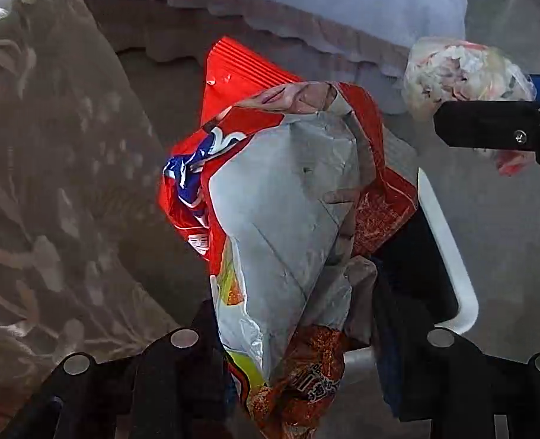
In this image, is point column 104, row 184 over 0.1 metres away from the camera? Yes
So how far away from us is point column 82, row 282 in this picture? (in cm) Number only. 15.2
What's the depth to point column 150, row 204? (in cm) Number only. 35.9
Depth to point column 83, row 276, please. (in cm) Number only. 15.4
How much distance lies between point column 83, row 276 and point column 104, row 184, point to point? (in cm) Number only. 14.0
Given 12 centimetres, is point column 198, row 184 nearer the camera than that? Yes
